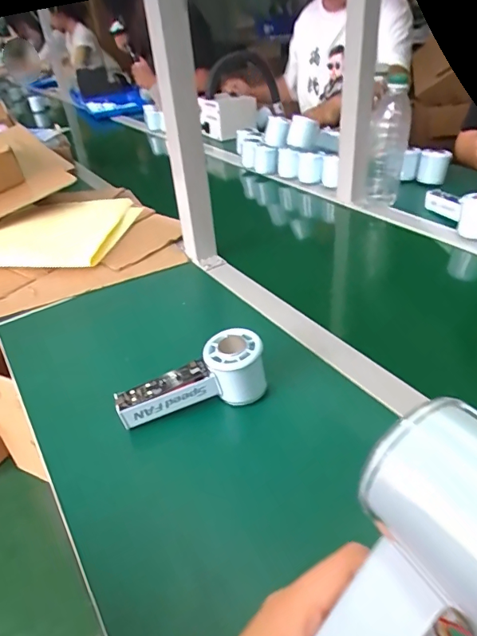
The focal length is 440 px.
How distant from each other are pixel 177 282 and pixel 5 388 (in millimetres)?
591

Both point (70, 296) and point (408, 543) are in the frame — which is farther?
point (70, 296)

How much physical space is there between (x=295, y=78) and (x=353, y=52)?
1145 millimetres

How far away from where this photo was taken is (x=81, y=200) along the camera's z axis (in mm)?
936

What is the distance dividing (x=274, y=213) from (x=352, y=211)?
0.852 feet

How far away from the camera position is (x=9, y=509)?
1.176 meters

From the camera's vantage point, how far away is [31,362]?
27.77 inches

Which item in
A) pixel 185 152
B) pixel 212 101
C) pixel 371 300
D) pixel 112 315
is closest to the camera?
pixel 185 152

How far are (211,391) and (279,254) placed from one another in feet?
2.387

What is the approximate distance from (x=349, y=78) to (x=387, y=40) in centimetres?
68.7

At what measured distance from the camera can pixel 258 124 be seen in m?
1.358

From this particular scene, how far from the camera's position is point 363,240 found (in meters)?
0.895

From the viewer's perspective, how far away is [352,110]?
2.513 ft

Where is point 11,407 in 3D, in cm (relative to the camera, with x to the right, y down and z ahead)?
(-55.0, 21.8, 107.4)

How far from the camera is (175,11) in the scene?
0.563 meters

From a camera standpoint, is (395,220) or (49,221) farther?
(49,221)

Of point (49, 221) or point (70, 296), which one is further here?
point (49, 221)

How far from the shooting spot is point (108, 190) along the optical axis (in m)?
0.965

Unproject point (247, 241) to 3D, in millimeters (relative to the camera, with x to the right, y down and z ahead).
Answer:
(23, -193, 1124)

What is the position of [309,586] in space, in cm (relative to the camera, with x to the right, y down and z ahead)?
(3.1, 11.8, 19.5)

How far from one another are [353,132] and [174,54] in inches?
13.97

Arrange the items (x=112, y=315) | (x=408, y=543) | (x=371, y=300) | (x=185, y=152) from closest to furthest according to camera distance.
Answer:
(x=408, y=543)
(x=185, y=152)
(x=112, y=315)
(x=371, y=300)

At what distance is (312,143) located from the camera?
95.4 centimetres
